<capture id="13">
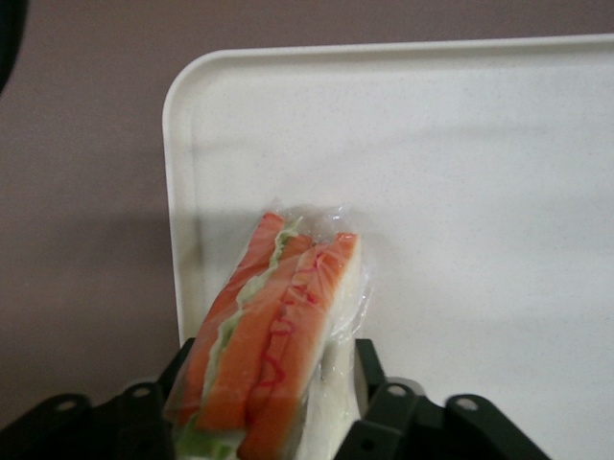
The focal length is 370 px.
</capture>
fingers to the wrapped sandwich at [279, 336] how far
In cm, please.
4.4 cm
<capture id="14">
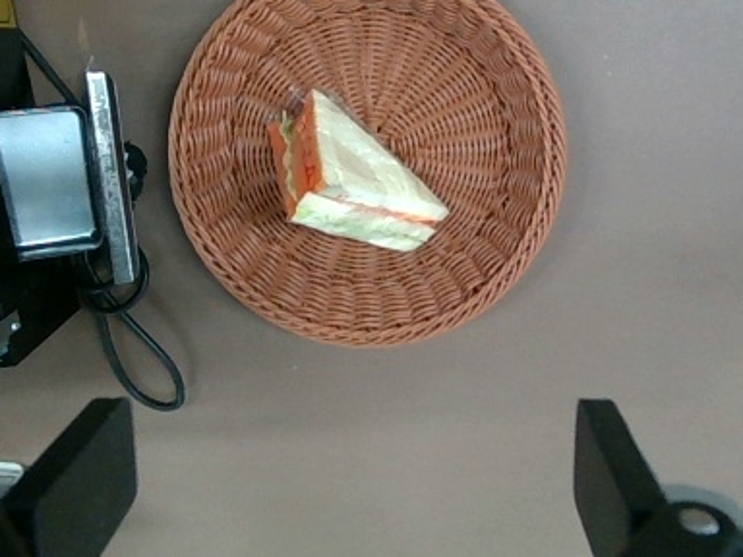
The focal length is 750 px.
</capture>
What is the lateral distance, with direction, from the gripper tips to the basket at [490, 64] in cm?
Right: 7.0 cm
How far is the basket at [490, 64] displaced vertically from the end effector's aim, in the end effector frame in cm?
Up: 6.2 cm
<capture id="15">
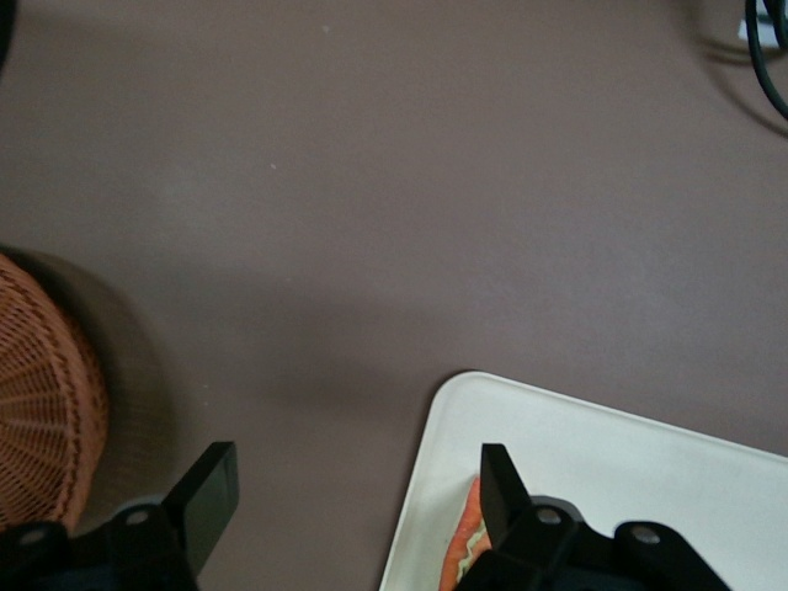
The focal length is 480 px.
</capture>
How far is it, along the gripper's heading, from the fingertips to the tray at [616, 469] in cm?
17.6 cm
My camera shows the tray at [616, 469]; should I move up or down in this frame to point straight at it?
Down
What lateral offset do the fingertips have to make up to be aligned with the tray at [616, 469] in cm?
Right: 17.7 cm
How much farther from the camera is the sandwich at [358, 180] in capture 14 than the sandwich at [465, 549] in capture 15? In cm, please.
19.4 cm
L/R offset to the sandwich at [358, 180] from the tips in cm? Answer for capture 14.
Left: 2.5 cm
